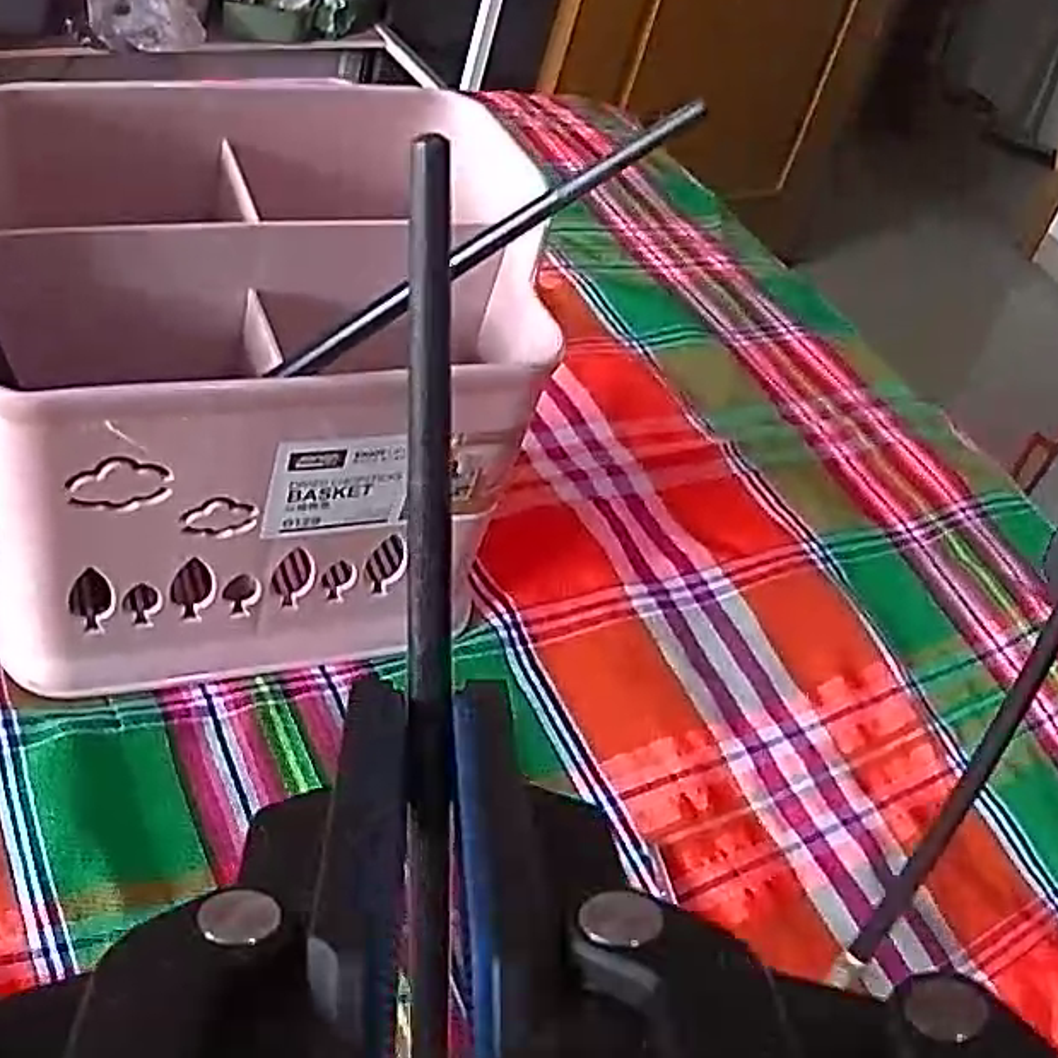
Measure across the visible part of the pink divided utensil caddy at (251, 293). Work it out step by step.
Physical span: about 16.9 cm
Edges: (251, 84), (251, 670)
Span in the image = 670 - 84 = 586 px
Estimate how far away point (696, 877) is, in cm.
28.0
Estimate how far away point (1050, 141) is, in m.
3.44
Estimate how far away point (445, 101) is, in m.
0.30
